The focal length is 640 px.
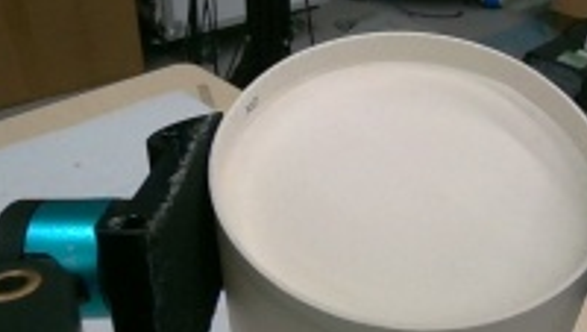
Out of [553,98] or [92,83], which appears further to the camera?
[92,83]

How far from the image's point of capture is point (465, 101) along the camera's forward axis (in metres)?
0.099

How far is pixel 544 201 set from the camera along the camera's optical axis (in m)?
0.086

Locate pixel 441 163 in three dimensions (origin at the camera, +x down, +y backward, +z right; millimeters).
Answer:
(0, -91, 22)

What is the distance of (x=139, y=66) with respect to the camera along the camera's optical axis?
7.255 ft

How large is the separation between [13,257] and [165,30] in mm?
2214

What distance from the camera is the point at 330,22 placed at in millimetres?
2850

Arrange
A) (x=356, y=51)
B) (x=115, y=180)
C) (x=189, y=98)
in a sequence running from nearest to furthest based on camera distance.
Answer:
(x=356, y=51) < (x=115, y=180) < (x=189, y=98)

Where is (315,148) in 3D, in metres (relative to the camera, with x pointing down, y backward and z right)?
(-0.003, -0.094, 0.003)

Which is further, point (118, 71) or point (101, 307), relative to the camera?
point (118, 71)

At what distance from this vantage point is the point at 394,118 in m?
0.098

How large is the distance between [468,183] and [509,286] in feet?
0.055

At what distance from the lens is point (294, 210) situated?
0.285 ft

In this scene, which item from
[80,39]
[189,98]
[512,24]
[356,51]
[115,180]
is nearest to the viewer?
[356,51]

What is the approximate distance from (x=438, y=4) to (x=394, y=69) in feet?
10.289

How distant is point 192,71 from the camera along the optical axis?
2.654 ft

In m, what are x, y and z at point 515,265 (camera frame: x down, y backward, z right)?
(0.013, -0.079, 0.029)

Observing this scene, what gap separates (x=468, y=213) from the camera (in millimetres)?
85

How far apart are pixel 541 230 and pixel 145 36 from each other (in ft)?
7.694

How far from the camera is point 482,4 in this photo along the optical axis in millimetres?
3079

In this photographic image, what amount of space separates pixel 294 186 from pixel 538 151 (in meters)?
0.036

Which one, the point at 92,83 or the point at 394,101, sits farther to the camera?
the point at 92,83

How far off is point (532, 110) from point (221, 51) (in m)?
2.320
